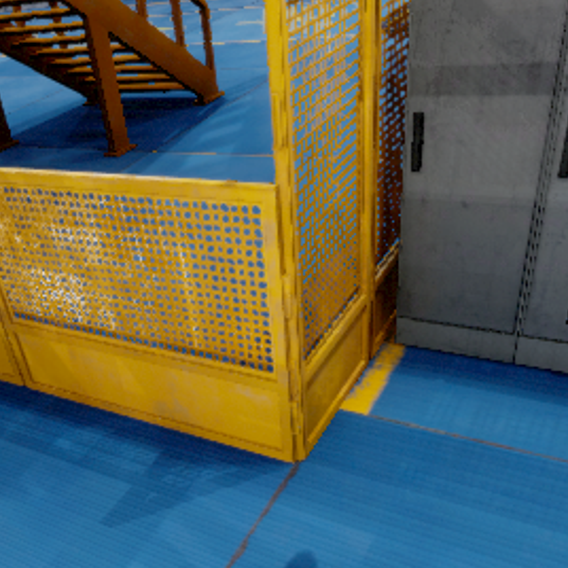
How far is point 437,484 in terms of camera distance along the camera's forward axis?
11.1ft

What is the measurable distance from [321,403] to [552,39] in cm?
196

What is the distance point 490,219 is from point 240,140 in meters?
5.25

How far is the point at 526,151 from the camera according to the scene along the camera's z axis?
370cm

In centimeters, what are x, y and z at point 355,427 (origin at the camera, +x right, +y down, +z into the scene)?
(38, 82, 381)

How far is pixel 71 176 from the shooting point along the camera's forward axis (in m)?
3.31

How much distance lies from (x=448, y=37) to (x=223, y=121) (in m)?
6.20

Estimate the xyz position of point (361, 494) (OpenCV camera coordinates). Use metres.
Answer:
(0.37, 1.06, 3.34)

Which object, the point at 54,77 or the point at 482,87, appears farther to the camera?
the point at 54,77

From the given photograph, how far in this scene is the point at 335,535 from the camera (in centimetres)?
311

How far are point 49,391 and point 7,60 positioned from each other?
47.1 feet

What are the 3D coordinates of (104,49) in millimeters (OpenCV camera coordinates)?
(-2166, -2673, 8362)

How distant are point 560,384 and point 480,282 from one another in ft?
2.38

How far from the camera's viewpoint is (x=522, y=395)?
13.1ft

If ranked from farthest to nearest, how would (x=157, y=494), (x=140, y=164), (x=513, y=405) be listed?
(x=140, y=164) > (x=513, y=405) > (x=157, y=494)

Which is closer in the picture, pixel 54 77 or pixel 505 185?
pixel 505 185

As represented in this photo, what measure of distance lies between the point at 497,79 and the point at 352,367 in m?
1.63

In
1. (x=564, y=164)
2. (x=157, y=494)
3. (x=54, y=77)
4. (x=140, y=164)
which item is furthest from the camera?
(x=54, y=77)

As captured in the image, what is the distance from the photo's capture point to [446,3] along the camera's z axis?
3567mm

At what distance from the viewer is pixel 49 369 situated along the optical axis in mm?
4172

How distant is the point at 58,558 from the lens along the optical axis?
3021mm

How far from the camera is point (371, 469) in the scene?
138 inches

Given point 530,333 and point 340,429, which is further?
point 530,333
